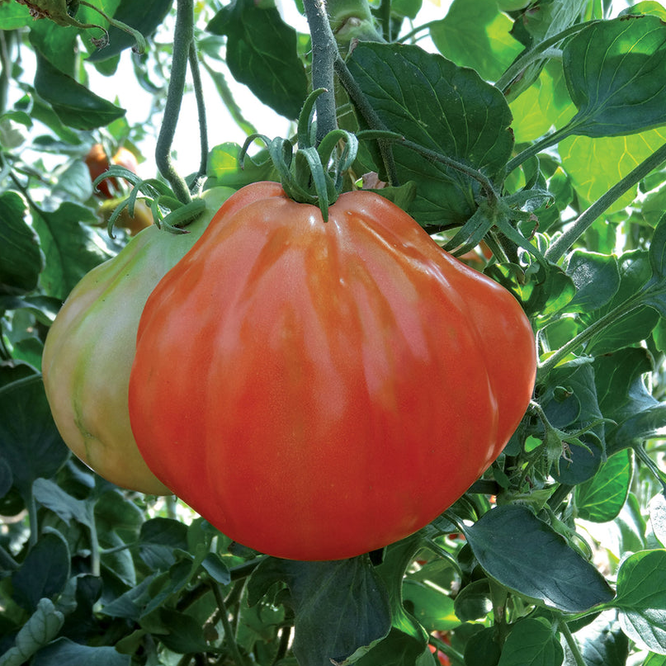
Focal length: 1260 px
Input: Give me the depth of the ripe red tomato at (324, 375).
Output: roughly 28.2 centimeters
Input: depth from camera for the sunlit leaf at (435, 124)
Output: roughly 32.8 centimeters
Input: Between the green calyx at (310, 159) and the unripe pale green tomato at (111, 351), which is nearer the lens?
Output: the green calyx
